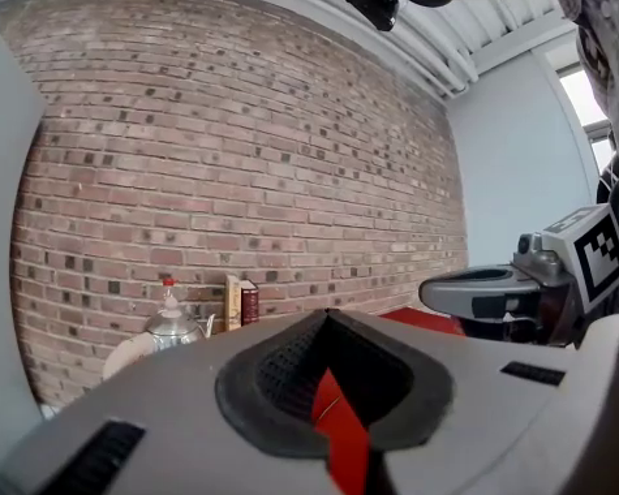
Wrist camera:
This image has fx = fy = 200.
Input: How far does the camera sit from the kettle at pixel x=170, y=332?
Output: About 29.0 centimeters
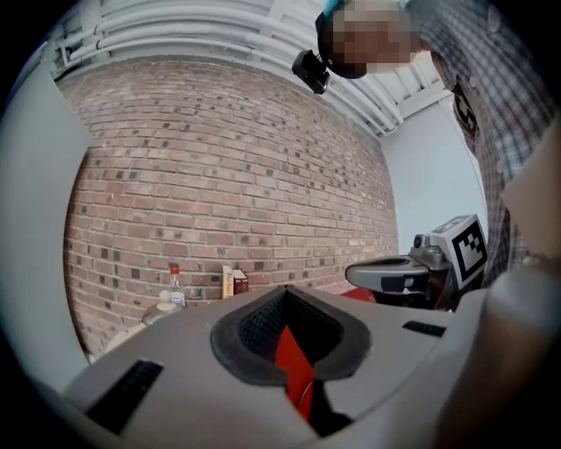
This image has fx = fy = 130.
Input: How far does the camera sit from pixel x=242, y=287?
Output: About 38.4 centimeters
